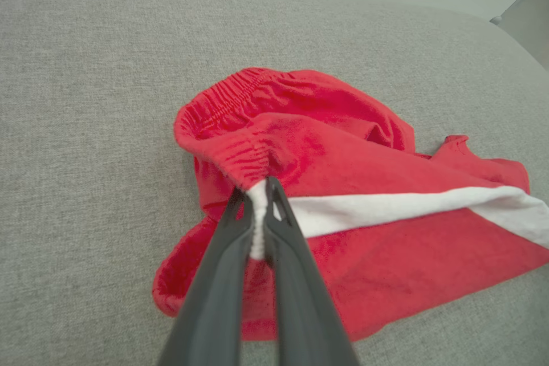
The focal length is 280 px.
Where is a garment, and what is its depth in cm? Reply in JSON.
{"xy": [428, 242], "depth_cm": 16.8}
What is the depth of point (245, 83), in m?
0.168
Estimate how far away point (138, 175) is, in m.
0.152
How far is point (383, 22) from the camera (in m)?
0.327
